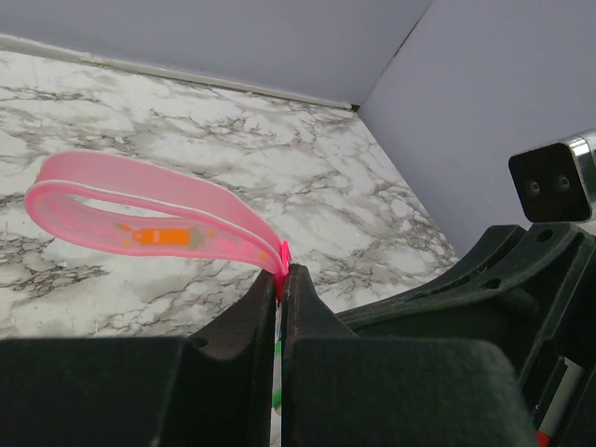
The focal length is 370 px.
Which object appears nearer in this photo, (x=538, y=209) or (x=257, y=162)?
(x=538, y=209)

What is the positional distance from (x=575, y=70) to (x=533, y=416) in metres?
0.60

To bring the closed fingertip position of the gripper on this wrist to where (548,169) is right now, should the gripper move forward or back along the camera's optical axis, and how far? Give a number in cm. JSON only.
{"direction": "forward", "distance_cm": 3.7}

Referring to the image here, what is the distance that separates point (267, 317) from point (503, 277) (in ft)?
0.35

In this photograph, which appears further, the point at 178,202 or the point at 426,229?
the point at 426,229

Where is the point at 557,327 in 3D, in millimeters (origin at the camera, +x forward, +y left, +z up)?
(140, -100, -38)

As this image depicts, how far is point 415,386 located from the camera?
31 millimetres

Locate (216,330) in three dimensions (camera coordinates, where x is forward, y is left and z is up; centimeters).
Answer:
(8.2, 1.9, -2.3)

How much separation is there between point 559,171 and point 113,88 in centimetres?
52.2

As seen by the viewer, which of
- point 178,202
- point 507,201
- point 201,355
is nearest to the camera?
point 201,355

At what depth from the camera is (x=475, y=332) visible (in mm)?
151

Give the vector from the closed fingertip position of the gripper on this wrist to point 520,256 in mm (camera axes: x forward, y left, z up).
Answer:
(6, -101, 6)

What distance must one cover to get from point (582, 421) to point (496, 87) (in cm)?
63.2

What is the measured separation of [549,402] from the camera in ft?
0.43

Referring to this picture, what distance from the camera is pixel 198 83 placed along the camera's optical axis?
0.60 metres

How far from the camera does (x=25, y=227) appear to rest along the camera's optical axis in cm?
32.4

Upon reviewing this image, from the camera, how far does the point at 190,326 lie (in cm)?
34.1

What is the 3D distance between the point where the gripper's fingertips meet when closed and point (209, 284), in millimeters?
248

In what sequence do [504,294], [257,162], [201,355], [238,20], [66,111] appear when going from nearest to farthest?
1. [201,355]
2. [504,294]
3. [66,111]
4. [257,162]
5. [238,20]

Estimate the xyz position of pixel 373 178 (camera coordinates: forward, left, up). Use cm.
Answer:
(67.7, -13.4, 9.3)

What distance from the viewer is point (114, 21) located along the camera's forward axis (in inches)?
19.96

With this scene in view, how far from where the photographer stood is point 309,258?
470 millimetres

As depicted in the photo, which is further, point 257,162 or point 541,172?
point 257,162

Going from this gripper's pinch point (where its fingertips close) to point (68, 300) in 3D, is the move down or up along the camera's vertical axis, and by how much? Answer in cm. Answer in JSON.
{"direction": "down", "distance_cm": 4.2}

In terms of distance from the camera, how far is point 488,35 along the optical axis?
0.63 meters

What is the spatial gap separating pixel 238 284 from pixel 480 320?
0.28 metres

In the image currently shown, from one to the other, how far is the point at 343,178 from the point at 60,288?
442mm
